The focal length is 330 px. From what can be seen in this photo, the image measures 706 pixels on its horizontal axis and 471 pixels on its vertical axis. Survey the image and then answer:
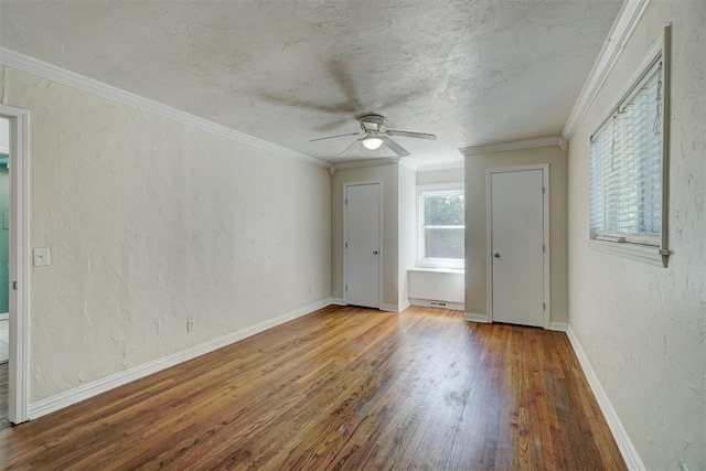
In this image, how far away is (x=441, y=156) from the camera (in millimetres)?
4973

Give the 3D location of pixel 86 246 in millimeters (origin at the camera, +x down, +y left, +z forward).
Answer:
(85, 2057, 2557)

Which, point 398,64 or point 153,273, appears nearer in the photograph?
point 398,64

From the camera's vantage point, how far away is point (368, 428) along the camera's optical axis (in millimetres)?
2150

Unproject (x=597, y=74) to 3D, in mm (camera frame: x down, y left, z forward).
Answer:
(-1155, -1752, 2375)

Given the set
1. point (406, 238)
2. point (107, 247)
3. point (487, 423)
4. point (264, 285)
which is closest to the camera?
point (487, 423)

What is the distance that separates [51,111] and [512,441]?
379cm

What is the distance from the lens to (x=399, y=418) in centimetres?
226

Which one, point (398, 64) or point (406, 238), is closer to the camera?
point (398, 64)

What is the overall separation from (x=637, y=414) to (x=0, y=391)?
170 inches

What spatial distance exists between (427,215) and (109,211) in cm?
454

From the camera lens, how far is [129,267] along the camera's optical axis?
112 inches

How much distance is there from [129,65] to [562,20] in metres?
2.76

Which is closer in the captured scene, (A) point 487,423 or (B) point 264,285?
(A) point 487,423

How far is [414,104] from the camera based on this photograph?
9.86ft

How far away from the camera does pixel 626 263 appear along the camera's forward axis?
1.93 m

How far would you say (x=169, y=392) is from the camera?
8.71 ft

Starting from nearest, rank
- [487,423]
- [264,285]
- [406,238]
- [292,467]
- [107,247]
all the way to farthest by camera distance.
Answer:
1. [292,467]
2. [487,423]
3. [107,247]
4. [264,285]
5. [406,238]

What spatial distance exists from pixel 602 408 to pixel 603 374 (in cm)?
23

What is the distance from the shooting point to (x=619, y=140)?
2.15 m

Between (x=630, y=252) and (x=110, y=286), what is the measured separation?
361cm

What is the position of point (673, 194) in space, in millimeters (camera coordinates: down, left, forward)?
(-167, -1309, 1353)

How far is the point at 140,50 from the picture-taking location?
6.92ft
